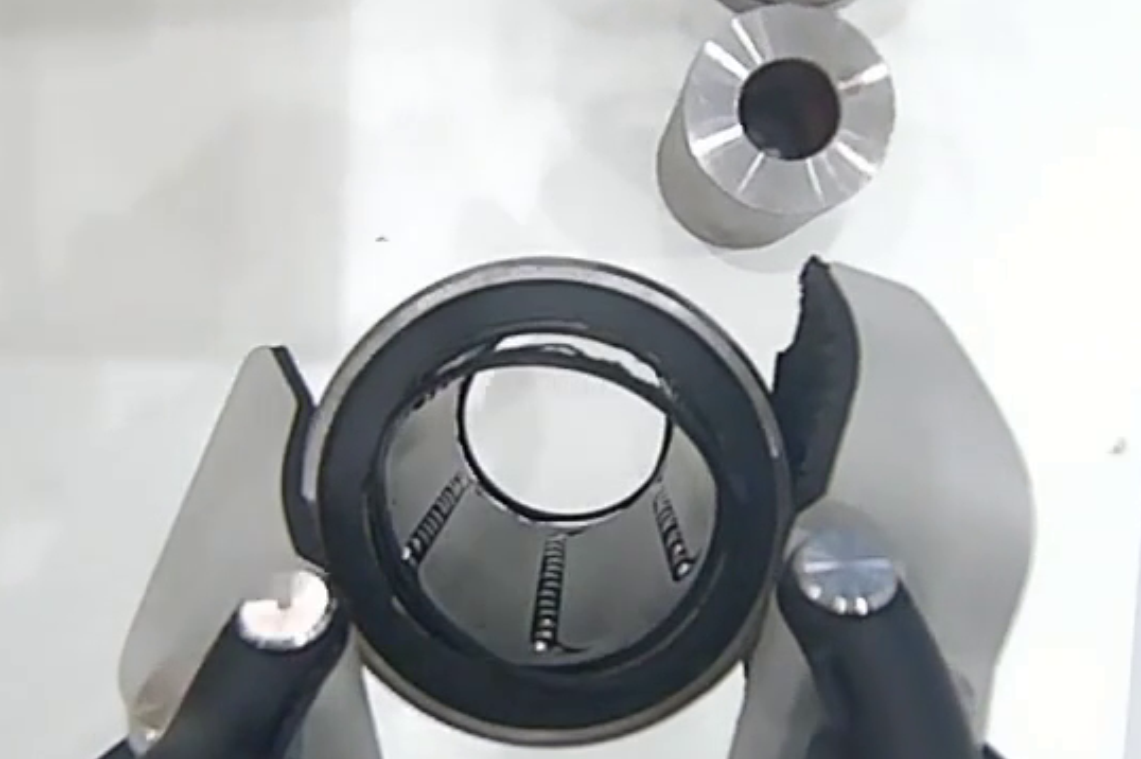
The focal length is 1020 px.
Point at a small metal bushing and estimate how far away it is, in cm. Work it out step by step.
Position in the image: (770, 126)
Edge pixels: (683, 84), (869, 177)
Apparent size = √((869 - 683)² + (177 - 84)²) = 208 px
Actual size ≈ 3.6 cm
Depth = focal length · actual size / apparent size = 1020 · 3.6 / 208 = 17.7 cm
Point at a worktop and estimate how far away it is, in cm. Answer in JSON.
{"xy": [109, 126], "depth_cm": 22.7}
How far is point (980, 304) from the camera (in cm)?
22.4
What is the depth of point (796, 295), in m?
0.224
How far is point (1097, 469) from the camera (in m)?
0.223
